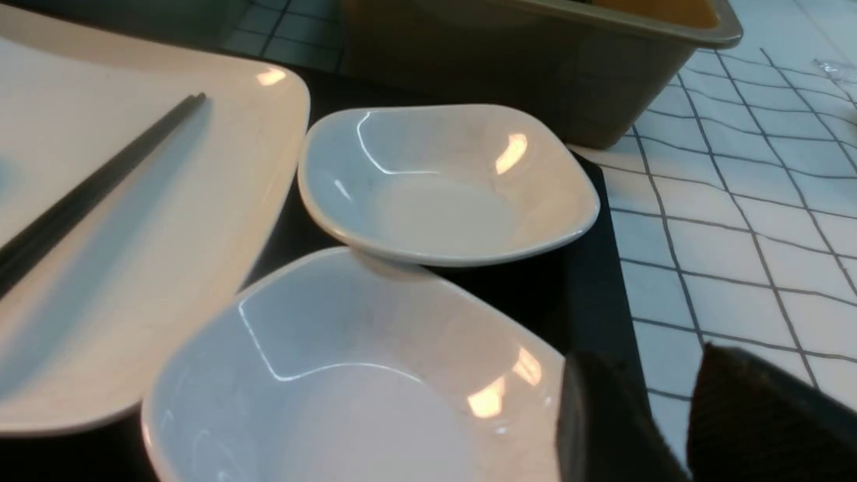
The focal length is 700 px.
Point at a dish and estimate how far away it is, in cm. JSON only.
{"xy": [446, 185], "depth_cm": 37.5}
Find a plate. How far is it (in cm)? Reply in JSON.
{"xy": [38, 89], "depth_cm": 37.8}
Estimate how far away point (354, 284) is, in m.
0.283
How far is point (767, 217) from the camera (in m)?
0.414
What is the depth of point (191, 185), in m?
0.340
